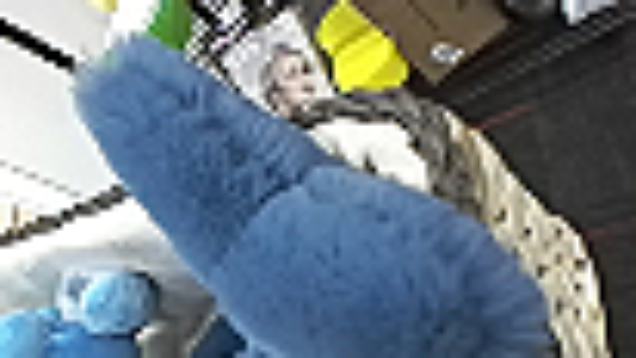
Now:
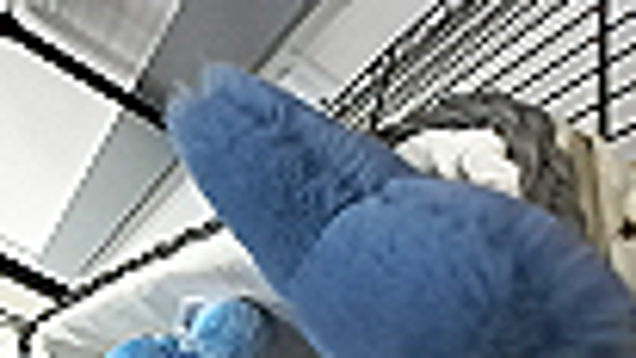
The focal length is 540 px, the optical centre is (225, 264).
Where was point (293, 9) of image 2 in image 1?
out of view
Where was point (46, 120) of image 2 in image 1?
out of view
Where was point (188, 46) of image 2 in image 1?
out of view
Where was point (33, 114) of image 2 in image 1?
out of view
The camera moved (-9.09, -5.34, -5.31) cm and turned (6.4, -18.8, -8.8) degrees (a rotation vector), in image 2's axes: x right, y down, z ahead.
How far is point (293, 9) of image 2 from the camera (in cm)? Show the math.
In image 1: out of view, so can't triangulate
Depth by eye ≈ 60.7 cm
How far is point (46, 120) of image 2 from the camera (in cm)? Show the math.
In image 1: out of view, so can't triangulate
Depth by eye ≈ 101.0 cm
